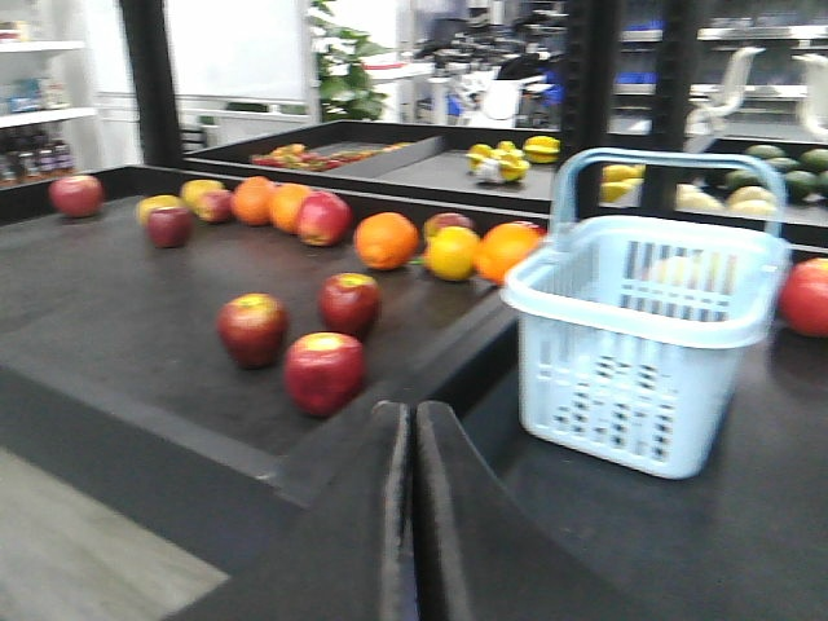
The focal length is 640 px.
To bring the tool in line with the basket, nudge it right.
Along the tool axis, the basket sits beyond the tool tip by 0.33 m.
